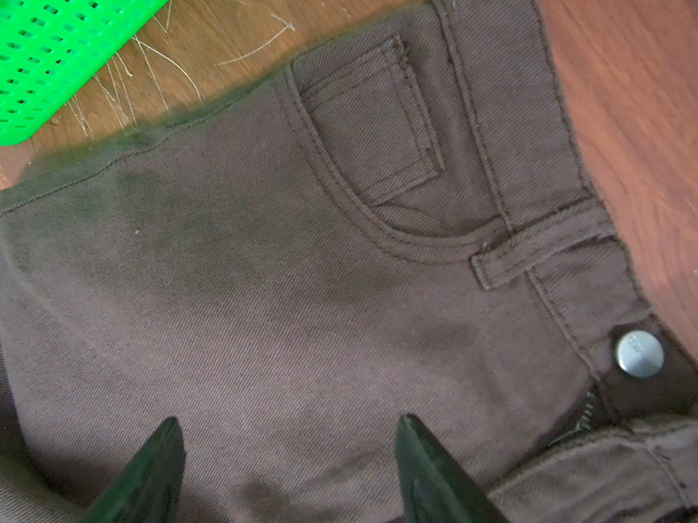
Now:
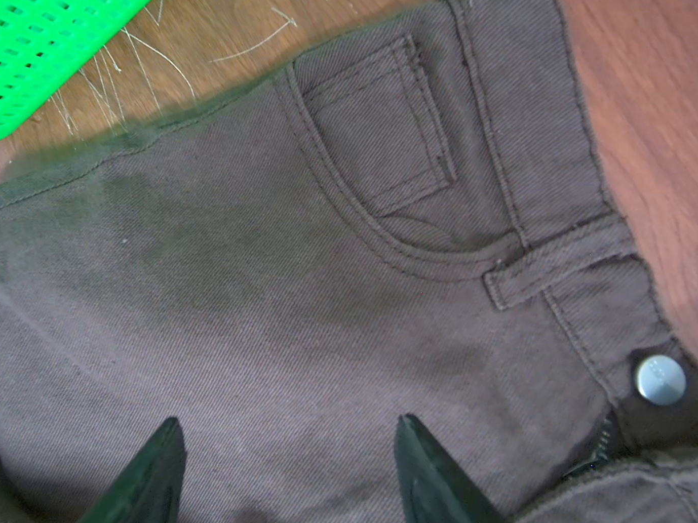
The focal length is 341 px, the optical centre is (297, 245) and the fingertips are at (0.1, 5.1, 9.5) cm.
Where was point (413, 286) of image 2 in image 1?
[404, 268]
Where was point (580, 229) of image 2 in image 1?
[561, 213]
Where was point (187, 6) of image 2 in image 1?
[192, 14]
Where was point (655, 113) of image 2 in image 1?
[632, 103]
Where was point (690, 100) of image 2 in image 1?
[664, 90]
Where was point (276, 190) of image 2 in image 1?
[277, 182]
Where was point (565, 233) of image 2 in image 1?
[547, 217]
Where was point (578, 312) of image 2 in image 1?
[560, 291]
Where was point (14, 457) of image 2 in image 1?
[37, 435]
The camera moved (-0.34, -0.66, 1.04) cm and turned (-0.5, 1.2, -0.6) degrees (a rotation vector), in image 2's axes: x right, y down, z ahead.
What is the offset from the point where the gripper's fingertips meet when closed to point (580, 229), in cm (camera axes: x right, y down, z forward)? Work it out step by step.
Same point in image 1: (561, 213)
Lens distortion: small
Corrected for the turn = (561, 213) rotated by (0.5, -1.2, 0.6) degrees = (550, 213)
Shift in x = 550 - 580 = -30 px
Pixels from centre = 550 - 297 = 253 px
Depth = (focal length × move right - pixels from centre × move ahead) / shift = (341 × (-0.34) - 253 × 1.04) / (-30) = (-115.94 - 263.12) / (-30) = -379.06 / (-30) = 12.6 cm
Right of the camera = (x - centre x) × depth / focal length = (580 - 297) × 12.6 / 341 = 10.5 cm
Down from the camera = (y - centre y) × depth / focal length = (229 - 245) × 12.6 / 341 = -0.6 cm
From the fingertips = (right, down, depth) - fingertips = (10.5, -0.6, 12.6) - (0.1, 5.1, 9.5) = (10.4, -5.7, 3.1) cm
Would the fingertips close on that exact spot? no
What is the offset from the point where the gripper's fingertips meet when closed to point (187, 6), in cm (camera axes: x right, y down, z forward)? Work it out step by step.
Same point in image 1: (192, 14)
Lens distortion: small
Corrected for the turn = (192, 14) rotated by (0.5, -1.2, 0.6) degrees = (186, 7)
Shift in x = 186 - 187 = -1 px, too small to triangulate
Estimated depth ≈ 16.4 cm
Right of the camera ≈ -5.3 cm
Down from the camera ≈ -10.7 cm
From the fingertips = (right, down, depth) - fingertips = (-5.3, -10.7, 16.4) - (0.1, 5.1, 9.5) = (-5.4, -15.8, 6.9) cm
Would the fingertips close on that exact spot? no
